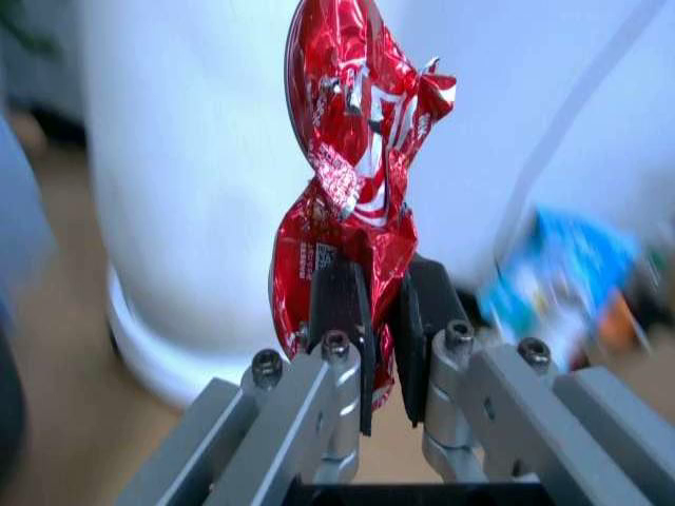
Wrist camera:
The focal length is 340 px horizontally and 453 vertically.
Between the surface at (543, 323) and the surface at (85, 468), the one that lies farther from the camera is the surface at (543, 323).
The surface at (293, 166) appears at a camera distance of 398 millimeters.
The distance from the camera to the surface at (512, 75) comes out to 737 millimeters.
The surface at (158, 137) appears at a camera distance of 353 millimeters.
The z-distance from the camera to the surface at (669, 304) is 648 millimeters.
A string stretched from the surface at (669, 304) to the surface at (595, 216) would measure 200 millimeters.
